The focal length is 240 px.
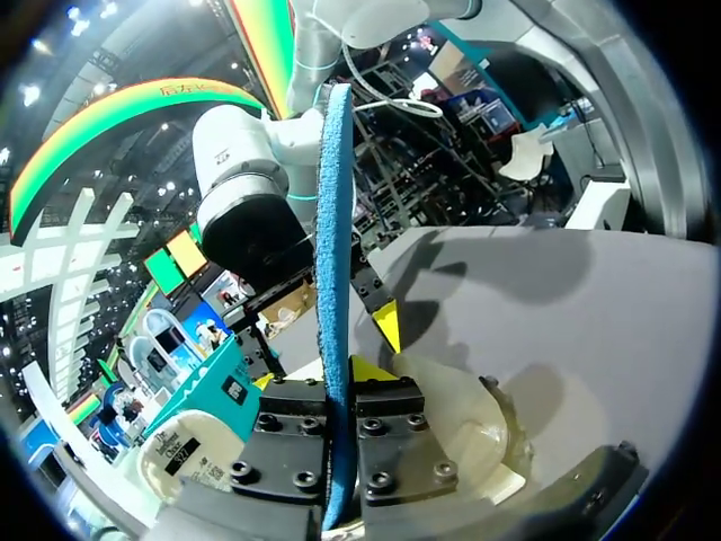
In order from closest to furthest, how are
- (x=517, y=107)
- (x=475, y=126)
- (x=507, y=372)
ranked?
1. (x=507, y=372)
2. (x=517, y=107)
3. (x=475, y=126)

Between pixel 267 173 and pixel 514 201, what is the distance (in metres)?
2.655

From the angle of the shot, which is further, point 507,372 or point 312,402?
point 507,372

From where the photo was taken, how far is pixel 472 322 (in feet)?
0.828

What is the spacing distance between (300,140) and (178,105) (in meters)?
5.086

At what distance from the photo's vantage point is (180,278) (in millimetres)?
5921

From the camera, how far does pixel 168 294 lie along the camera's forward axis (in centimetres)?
569.7

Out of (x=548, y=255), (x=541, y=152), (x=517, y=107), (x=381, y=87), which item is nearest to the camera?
(x=548, y=255)

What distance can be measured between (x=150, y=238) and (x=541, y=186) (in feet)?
29.383

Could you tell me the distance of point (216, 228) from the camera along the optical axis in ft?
0.411

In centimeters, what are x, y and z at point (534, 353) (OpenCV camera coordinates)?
(15.9, 7.3, 15.3)

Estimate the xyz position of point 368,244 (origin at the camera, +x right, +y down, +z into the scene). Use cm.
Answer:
(16.8, -26.0, 239.9)

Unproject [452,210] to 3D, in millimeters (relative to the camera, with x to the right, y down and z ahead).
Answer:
(1045, -622, 2289)

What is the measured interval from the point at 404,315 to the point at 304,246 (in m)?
0.257

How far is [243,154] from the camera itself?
0.196 m

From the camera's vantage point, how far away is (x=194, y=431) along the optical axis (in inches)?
4.26

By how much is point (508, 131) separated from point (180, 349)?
28.207 ft

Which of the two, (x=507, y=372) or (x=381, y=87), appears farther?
(x=381, y=87)

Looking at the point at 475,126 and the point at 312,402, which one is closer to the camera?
the point at 312,402

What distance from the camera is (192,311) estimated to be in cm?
588.2

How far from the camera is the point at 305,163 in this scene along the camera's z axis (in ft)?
0.935

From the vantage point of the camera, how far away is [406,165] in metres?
2.134

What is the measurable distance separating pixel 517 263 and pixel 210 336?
5721mm
